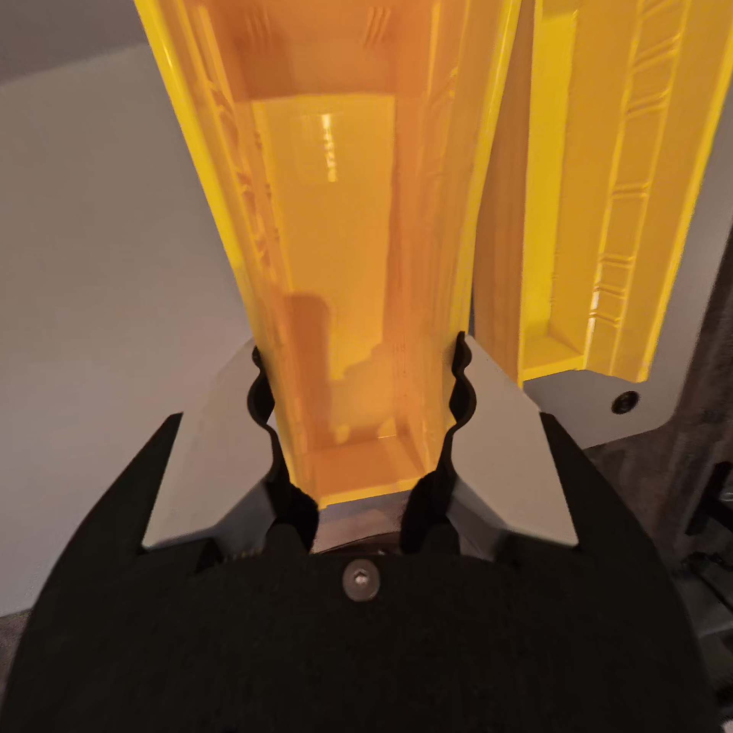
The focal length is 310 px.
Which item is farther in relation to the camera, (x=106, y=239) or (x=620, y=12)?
(x=106, y=239)

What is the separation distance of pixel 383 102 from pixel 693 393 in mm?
1756

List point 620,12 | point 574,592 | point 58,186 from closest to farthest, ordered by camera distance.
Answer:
point 574,592 → point 620,12 → point 58,186

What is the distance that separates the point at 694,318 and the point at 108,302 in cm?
59.2

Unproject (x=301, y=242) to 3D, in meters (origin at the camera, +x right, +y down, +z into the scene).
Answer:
(-0.043, -0.082, 0.203)

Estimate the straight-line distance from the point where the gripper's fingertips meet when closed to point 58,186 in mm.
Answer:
260

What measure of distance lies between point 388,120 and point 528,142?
0.262 feet

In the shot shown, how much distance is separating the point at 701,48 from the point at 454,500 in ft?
0.865

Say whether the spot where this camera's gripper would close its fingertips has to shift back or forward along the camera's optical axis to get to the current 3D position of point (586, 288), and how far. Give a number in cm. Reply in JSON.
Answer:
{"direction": "forward", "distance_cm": 11.1}

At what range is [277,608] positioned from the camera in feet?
0.152

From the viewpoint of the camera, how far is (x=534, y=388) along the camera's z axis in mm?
361

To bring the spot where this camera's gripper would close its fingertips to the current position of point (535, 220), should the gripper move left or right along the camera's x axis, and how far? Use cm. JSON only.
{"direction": "right", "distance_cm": 15.0}

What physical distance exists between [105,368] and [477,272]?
1.156 ft

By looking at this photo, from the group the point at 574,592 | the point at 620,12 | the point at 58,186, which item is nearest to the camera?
the point at 574,592

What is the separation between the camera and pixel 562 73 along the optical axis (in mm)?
228

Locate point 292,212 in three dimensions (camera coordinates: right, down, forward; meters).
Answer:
(-0.047, -0.097, 0.194)

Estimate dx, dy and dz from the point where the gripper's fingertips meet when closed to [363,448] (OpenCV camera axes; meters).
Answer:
(-0.003, 0.084, 0.111)

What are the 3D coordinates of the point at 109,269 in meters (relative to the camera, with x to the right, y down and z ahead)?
(-0.208, -0.079, 0.249)

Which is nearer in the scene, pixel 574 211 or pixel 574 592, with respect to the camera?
pixel 574 592

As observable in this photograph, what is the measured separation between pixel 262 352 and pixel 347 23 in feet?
0.532

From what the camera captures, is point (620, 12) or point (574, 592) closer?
point (574, 592)

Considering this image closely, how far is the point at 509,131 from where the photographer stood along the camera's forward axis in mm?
176

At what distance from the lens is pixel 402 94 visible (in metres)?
0.166

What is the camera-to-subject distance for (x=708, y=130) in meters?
0.166

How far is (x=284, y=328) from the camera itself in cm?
17.4

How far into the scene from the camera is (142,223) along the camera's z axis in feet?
0.782

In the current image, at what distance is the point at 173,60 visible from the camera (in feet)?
0.286
